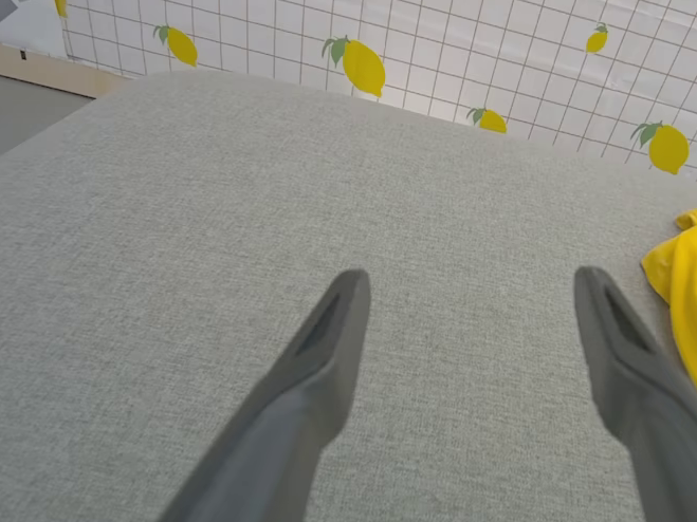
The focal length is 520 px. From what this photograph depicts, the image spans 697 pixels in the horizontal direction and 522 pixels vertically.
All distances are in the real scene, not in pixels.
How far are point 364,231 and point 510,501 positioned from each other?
16.1 cm

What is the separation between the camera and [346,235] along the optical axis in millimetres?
292

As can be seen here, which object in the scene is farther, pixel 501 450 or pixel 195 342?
pixel 195 342

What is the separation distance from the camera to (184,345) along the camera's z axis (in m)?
0.233

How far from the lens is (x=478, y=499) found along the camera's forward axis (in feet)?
0.612

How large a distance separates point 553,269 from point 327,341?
8.99 inches

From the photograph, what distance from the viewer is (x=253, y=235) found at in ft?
0.945

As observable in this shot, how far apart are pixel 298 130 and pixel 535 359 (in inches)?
9.62

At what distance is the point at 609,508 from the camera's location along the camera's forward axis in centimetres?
18.4

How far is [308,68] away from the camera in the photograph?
37.63 inches

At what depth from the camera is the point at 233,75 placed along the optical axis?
1.571 feet

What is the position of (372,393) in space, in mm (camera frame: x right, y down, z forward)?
(11, 55, 216)

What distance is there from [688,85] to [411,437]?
89.7cm

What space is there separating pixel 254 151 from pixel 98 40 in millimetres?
842

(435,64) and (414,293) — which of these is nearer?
(414,293)

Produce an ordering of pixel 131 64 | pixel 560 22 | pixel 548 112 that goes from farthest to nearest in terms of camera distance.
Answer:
pixel 131 64 > pixel 548 112 > pixel 560 22

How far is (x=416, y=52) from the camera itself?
887 mm

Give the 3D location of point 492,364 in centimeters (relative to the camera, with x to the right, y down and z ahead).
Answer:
(6.5, 4.7, 22.9)

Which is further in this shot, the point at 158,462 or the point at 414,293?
the point at 414,293

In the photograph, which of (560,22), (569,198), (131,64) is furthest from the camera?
(131,64)

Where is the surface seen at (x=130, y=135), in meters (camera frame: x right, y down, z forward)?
(-0.141, -0.083, 0.368)

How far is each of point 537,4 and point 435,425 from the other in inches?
31.70

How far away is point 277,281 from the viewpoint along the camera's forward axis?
10.33 inches
